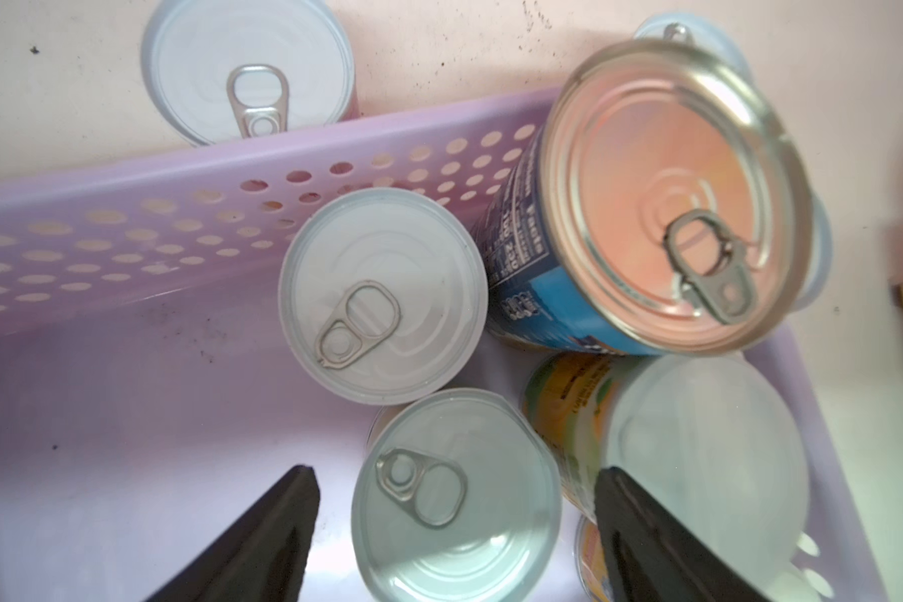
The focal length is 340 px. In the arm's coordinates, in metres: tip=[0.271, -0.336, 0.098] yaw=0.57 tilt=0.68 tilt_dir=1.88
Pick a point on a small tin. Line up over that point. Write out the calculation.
Small tin: at (457, 500)
Going straight down, the gripper lands at: (441, 461)
Offset right in the picture ≈ 0.006 m
Offset up in the picture ≈ -0.013 m
Picture right, in the arm's axes = (cos(yaw), sin(yaw)) = (cos(0.57), sin(0.57)) = (0.842, 0.540)
Picture up, in the arm's axes = (-sin(yaw), cos(yaw)) = (-0.540, 0.842)
Move = offset right × picture right + offset up × picture up = 0.006 × (0.842, 0.540) + (-0.013) × (-0.540, 0.842) = (0.012, -0.008) m
Goal = tip + move = (0.271, -0.336) + (0.012, -0.008) = (0.283, -0.344) m
Distance to move = √(0.012² + (-0.008)²) = 0.014 m
Lined up before the move (within 0.02 m)? 0.014 < 0.02, so yes
